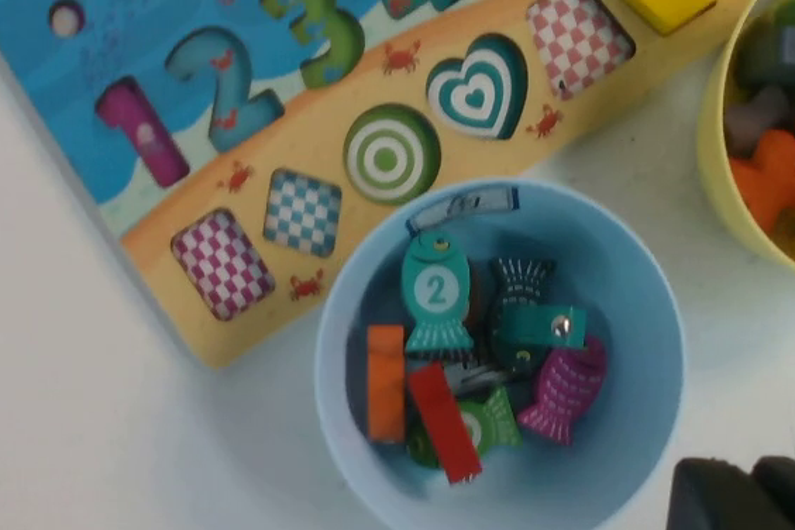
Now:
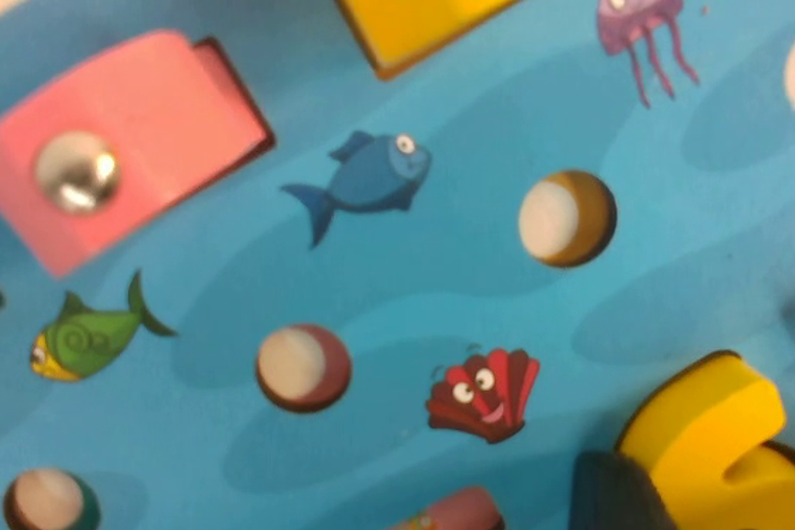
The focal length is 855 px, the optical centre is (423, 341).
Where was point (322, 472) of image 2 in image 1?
out of view
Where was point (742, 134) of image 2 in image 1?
out of view
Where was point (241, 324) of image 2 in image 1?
out of view
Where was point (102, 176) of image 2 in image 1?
out of view
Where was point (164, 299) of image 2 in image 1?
out of view
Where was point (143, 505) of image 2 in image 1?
out of view
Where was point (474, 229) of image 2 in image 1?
out of view
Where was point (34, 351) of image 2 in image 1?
out of view
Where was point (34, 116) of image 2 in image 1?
out of view
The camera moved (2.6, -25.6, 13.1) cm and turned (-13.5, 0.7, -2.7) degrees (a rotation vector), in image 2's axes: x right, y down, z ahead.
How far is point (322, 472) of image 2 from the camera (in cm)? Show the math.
In image 1: out of view, so can't triangulate
Estimated depth: about 11.5 cm
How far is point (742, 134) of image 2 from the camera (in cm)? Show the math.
In image 1: out of view, so can't triangulate
Estimated depth: about 10.5 cm
